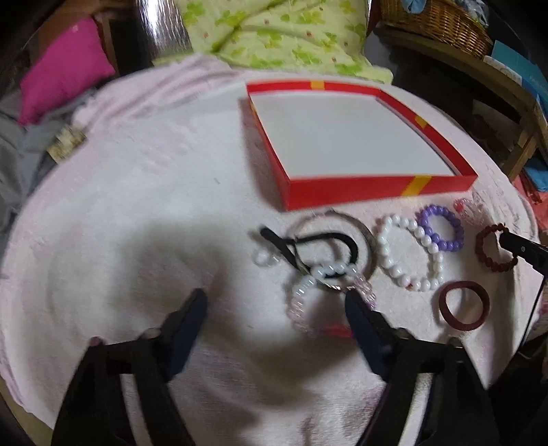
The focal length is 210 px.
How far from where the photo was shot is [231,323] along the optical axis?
11.7cm

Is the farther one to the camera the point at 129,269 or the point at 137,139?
the point at 137,139

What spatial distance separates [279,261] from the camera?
14.0cm

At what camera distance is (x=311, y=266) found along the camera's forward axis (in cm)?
13.5

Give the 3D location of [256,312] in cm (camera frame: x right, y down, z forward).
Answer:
(-1.0, 4.7, 12.1)

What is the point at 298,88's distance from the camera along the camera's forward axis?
0.976 feet

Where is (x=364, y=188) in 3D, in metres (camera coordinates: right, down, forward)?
(0.072, -0.036, 0.151)

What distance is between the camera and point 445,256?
137 millimetres

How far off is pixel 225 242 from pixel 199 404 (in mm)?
112

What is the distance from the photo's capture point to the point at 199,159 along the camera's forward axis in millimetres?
205

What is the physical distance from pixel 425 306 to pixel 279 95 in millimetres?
348

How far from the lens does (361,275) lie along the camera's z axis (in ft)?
0.428

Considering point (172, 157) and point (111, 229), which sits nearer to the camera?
point (111, 229)

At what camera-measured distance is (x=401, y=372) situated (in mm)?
48

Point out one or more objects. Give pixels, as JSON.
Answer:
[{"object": "black hair tie", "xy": [329, 240]}, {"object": "clear pink bead bracelet", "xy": [301, 302]}]

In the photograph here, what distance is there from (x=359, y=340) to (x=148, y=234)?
0.541 ft

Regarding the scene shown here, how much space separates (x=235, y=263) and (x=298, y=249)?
4.4 cm
